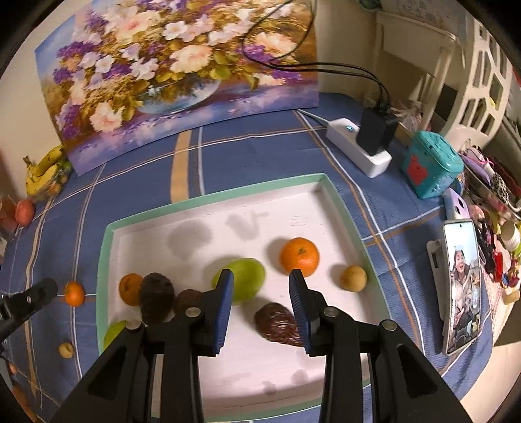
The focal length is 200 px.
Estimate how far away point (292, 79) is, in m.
0.31
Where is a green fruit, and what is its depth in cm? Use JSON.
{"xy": [248, 272], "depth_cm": 16.6}
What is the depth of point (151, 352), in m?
0.06
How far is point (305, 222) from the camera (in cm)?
22.7
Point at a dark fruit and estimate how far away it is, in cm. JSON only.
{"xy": [275, 323], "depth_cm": 14.8}
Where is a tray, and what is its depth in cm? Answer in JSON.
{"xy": [257, 378], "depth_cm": 14.5}
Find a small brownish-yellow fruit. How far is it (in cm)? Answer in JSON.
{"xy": [353, 278], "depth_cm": 16.8}
